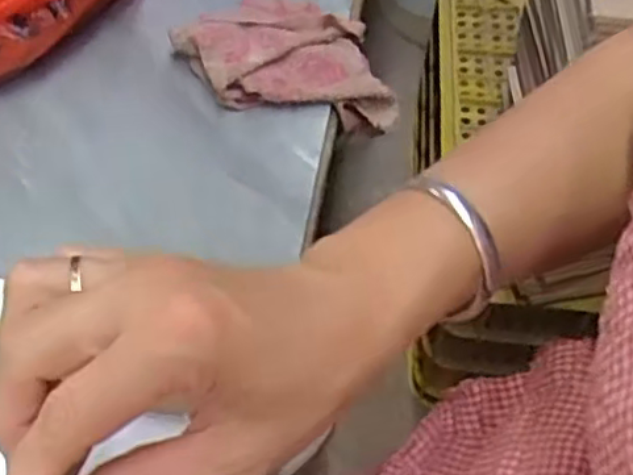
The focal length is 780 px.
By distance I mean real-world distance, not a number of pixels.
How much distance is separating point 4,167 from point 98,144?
6.2 cm

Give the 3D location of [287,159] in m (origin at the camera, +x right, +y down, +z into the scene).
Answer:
(-0.018, -0.047, 0.472)

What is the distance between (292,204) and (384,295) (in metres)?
0.182

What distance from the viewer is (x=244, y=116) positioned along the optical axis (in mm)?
490

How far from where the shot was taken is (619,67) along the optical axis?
354 millimetres

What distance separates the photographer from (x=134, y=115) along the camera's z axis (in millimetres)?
485

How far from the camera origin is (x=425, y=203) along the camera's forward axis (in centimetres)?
32.4

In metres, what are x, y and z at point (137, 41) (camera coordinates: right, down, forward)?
(-0.125, -0.137, 0.531)

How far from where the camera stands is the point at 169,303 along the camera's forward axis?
0.238 meters

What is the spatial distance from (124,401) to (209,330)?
3.3 cm

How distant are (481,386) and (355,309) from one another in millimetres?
179

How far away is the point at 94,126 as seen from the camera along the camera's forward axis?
476mm

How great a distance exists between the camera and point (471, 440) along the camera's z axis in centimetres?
41.2

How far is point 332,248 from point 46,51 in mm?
284

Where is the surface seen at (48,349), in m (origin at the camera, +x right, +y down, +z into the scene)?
(-0.084, 0.035, 0.238)

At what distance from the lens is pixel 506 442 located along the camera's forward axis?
385 mm

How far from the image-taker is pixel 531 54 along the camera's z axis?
2.376 ft
